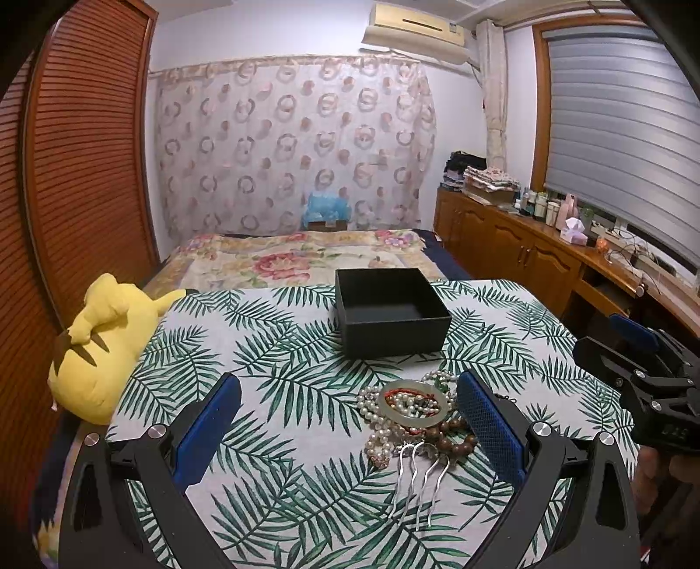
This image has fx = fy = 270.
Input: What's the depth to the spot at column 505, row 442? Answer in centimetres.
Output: approximately 6.6 cm
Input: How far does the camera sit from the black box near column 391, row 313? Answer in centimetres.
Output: approximately 40.4 cm
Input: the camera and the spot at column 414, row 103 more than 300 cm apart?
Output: no
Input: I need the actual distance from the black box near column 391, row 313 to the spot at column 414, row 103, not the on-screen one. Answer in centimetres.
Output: approximately 214.7 cm
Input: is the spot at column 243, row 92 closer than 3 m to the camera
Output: yes
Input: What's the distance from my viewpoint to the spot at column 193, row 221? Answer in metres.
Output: approximately 1.916 m
